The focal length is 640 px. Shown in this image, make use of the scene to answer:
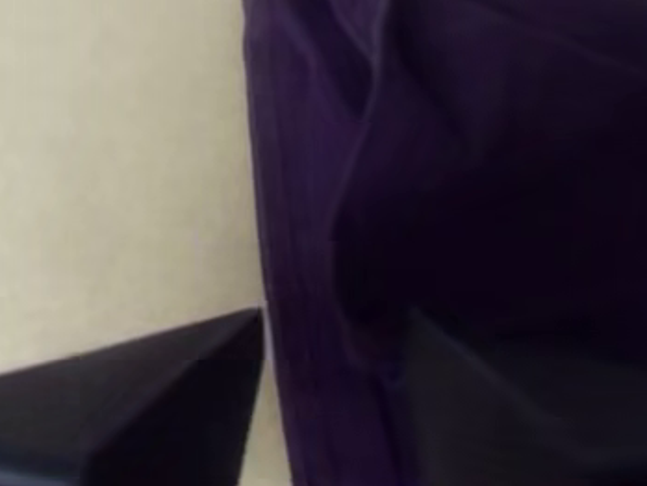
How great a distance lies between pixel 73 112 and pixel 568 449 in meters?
0.166

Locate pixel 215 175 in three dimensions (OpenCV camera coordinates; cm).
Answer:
(-2.9, -1.8, 17.1)

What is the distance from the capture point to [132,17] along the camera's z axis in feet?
0.633

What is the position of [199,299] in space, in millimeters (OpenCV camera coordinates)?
(-30, 14, 155)

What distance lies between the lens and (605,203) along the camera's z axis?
0.525 feet

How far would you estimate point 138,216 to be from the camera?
0.162 meters

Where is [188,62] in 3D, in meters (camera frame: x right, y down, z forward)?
(-0.042, -0.055, 0.188)

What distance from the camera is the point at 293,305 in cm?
14.6

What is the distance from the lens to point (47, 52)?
0.595ft

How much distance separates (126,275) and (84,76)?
0.219 ft

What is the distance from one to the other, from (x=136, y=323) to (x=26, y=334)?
0.091ft

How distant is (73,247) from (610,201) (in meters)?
0.142

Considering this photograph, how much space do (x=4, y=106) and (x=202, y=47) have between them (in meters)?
0.065

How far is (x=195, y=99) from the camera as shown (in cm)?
18.2

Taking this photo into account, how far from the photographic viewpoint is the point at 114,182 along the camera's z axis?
16.5 cm

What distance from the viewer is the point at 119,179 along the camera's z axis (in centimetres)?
16.6

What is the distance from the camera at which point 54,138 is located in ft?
0.552
